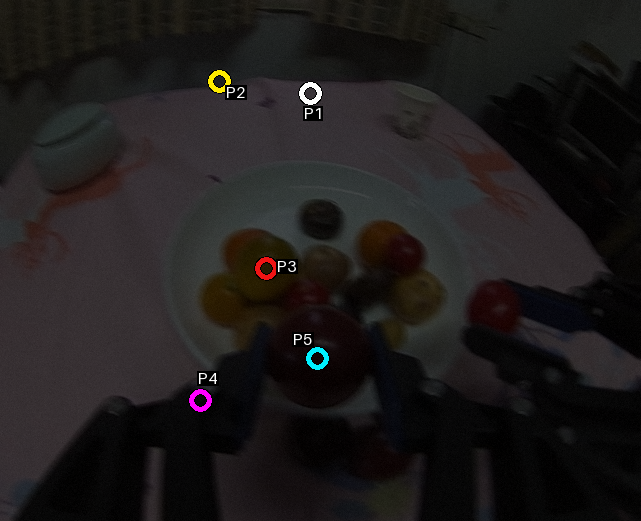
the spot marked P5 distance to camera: 9cm
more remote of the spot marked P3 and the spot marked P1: The spot marked P1
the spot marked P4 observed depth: 7cm
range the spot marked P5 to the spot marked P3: 9cm
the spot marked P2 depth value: 86cm
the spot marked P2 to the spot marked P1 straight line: 55cm
